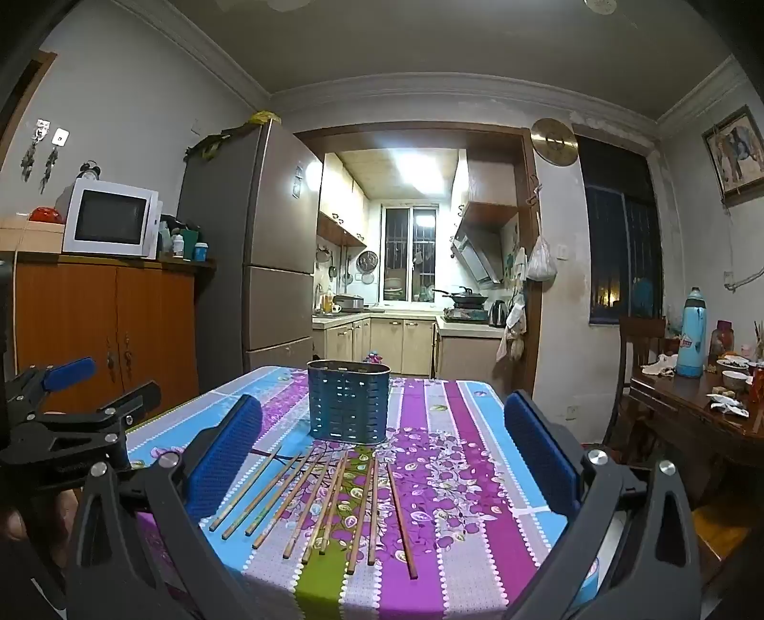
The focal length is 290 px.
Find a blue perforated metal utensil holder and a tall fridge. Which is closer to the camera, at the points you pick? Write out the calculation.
Blue perforated metal utensil holder: at (348, 392), depth: about 49.1 cm
Tall fridge: at (253, 205), depth: about 107.1 cm
Comparison: 49.1 < 107.1
Closer: blue perforated metal utensil holder
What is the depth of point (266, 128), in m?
1.050
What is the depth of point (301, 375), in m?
0.908
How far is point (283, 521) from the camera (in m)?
0.276
